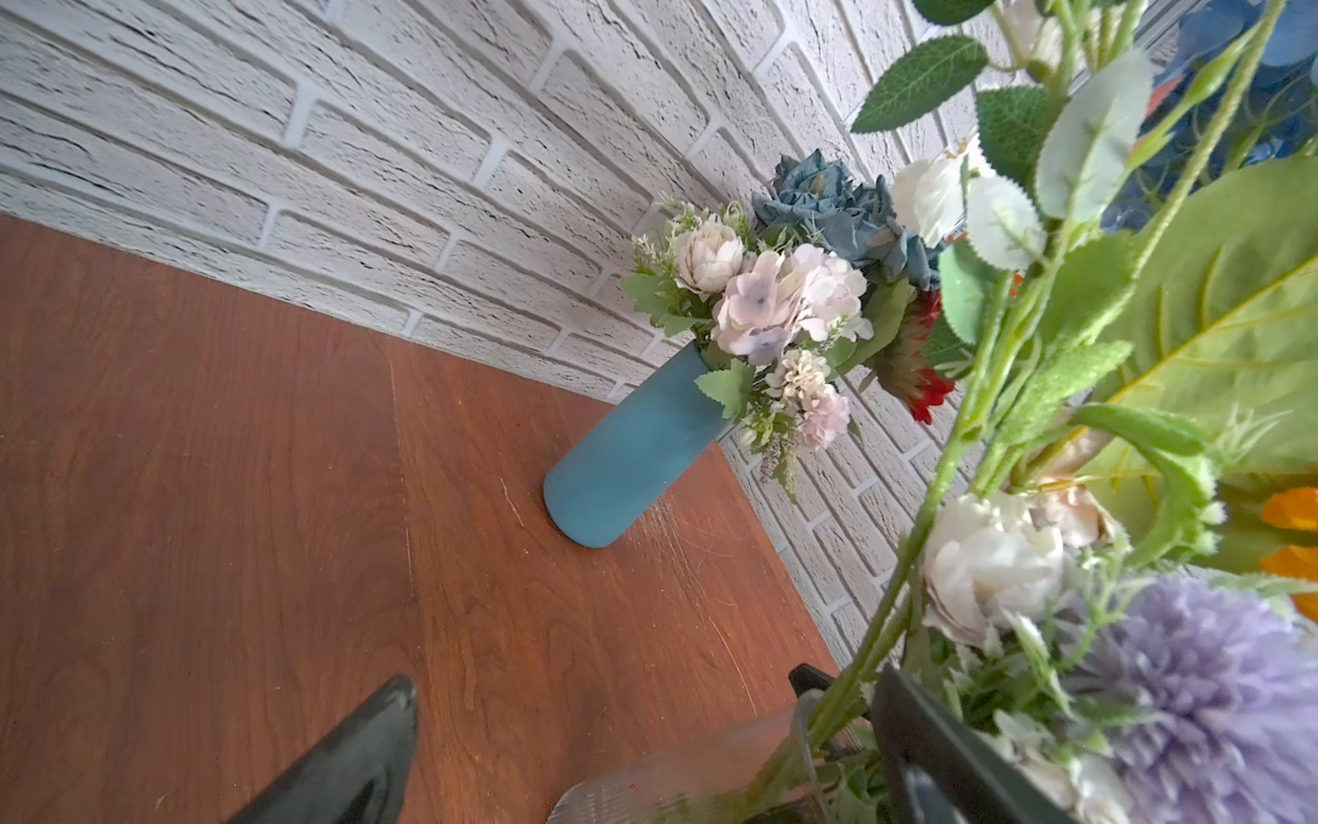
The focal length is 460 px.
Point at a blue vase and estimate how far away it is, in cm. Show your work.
Pixel: (628, 443)
Endpoints: (606, 416), (672, 485)
Size in pixels = sqrt((672 - 606)**2 + (485 - 416)**2) = 95 px
True size ~ 8.6 cm
Depth = focal length * true size / size in pixels = 460 * 8.6 / 95 = 41.6 cm
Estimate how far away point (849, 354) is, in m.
0.323
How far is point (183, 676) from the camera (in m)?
0.232
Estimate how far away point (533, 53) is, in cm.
37.9
